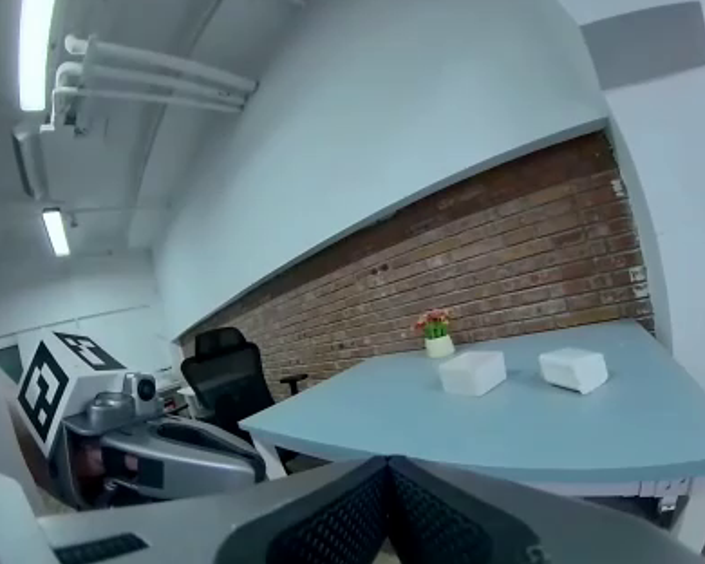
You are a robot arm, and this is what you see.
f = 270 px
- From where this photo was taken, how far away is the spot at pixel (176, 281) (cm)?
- 344.0 centimeters
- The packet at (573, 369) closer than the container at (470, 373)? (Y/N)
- Y
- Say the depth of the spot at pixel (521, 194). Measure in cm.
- 90.7 centimeters
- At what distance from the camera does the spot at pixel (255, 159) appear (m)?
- 1.851 meters
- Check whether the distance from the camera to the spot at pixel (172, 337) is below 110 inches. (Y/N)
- N
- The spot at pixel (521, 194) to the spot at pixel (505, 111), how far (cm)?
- 30.4 centimeters
